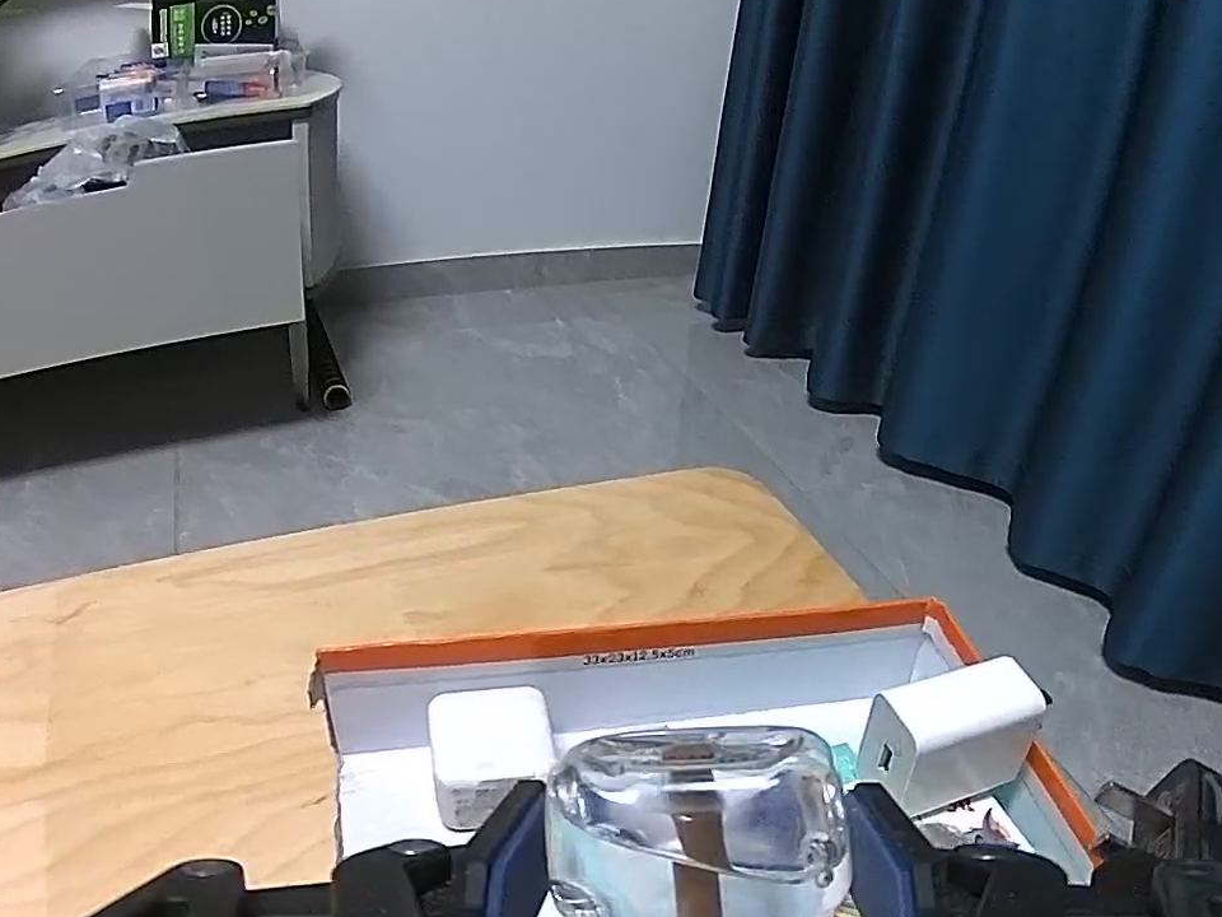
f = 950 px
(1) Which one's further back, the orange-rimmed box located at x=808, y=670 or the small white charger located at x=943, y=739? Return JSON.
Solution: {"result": "orange-rimmed box"}
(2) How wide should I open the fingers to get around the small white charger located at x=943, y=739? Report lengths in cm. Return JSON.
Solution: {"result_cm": 6.4}
